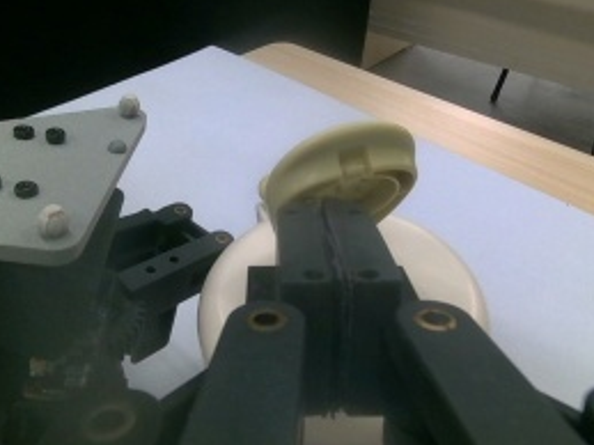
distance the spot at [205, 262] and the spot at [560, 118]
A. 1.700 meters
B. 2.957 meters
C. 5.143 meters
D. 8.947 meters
A. 1.700 meters
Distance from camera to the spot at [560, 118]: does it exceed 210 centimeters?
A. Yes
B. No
B. No
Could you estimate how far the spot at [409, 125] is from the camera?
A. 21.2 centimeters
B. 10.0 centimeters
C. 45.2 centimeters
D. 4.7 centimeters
C. 45.2 centimeters
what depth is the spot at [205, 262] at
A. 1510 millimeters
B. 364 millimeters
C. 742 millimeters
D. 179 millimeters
D. 179 millimeters
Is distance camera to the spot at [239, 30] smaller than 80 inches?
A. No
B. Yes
B. Yes
